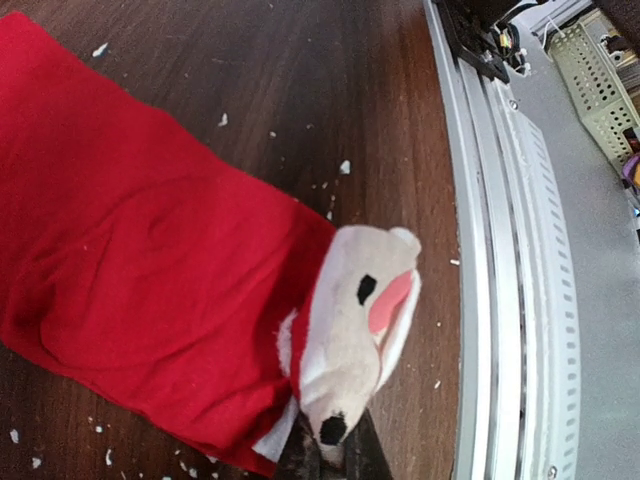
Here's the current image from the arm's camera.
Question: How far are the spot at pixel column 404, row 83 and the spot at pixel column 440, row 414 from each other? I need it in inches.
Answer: Best guess: 6.9 inches.

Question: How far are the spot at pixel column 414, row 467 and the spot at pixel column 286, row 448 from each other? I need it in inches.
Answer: Best guess: 3.0 inches.

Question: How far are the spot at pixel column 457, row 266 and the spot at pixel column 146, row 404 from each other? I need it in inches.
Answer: Best guess: 5.5 inches.

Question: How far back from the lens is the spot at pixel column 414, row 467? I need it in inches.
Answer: Depth: 4.4 inches.

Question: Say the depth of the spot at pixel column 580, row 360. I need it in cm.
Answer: Roughly 19.2 centimeters from the viewpoint.

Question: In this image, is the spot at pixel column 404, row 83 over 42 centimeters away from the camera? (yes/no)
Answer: no

